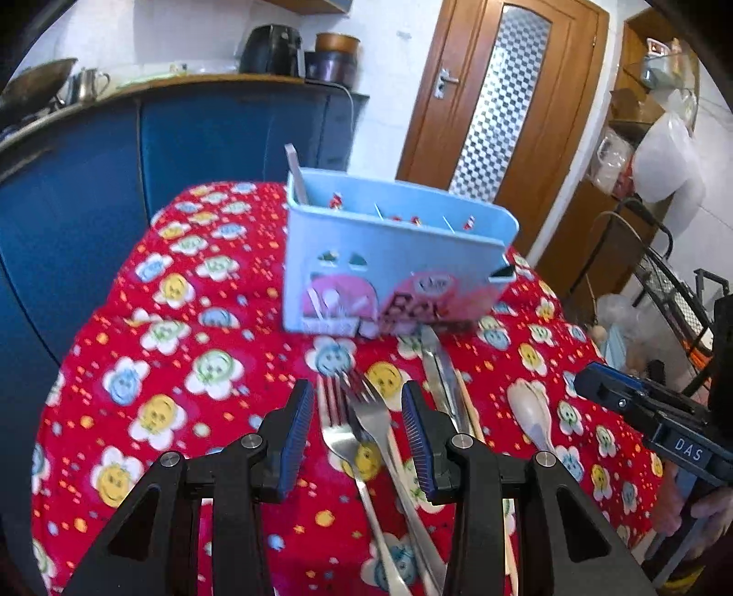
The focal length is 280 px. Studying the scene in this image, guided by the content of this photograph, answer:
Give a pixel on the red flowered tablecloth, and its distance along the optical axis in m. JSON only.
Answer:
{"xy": [183, 366], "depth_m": 0.171}

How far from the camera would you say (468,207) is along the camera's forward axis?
8.79 inches

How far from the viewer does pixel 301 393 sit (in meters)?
0.11

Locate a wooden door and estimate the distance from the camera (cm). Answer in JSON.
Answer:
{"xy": [504, 114], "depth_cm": 103.0}

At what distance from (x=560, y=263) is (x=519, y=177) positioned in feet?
1.65

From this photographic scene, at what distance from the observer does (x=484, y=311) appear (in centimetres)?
24.5

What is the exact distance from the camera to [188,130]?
488 millimetres

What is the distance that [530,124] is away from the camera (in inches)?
39.05

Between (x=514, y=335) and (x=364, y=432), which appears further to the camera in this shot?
(x=514, y=335)

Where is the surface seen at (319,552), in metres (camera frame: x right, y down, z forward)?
(-0.022, 0.126, 0.109)

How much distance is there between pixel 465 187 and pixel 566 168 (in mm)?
601

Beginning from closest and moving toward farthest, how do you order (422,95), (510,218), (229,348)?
(229,348) → (510,218) → (422,95)

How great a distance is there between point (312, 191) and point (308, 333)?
108mm

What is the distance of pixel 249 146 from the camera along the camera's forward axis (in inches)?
28.71

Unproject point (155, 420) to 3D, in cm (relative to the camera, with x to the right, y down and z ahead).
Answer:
(-13.2, 6.8, 13.8)

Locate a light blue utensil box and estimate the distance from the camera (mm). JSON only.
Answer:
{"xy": [390, 256], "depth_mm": 172}

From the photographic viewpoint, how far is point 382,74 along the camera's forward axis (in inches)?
43.47

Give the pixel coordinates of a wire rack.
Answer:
(664, 284)

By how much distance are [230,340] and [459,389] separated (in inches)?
6.94

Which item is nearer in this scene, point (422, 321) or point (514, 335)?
point (422, 321)

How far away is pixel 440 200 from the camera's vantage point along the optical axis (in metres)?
0.21
